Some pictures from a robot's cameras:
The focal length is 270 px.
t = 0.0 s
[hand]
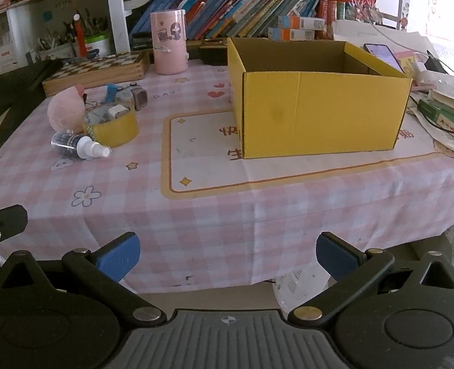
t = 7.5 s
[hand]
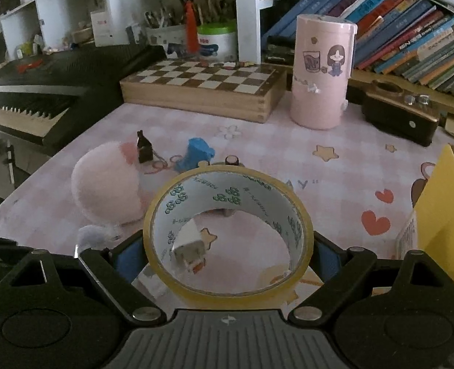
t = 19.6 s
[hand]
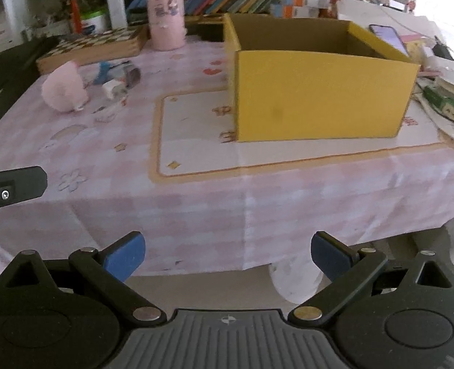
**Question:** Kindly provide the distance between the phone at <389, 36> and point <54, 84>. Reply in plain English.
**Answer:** Best guess: 74.9 cm.

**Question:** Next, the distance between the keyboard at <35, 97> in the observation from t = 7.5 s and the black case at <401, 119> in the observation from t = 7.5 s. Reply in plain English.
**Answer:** Somewhere around 78.6 cm.

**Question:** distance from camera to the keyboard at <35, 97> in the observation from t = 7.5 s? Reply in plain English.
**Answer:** 54.3 cm.

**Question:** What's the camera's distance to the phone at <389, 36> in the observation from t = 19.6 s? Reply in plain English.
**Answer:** I'd say 52.8 cm.

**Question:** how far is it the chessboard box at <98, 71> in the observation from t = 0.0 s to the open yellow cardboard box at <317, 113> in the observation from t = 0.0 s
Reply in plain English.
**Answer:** 54.5 cm

